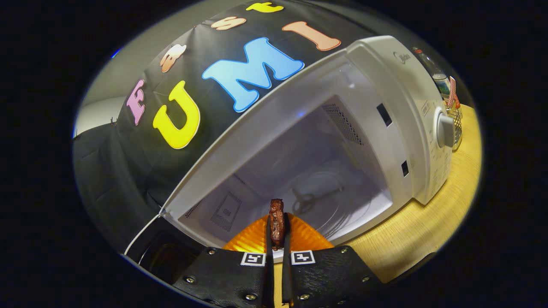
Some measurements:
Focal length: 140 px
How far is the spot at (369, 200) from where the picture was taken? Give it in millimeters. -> 156
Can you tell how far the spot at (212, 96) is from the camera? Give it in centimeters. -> 46.3
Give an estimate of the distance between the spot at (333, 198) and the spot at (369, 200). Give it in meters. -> 0.067
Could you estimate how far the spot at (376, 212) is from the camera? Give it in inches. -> 5.2
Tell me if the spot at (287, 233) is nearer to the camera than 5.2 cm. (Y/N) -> N
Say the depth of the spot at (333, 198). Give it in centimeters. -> 21.4
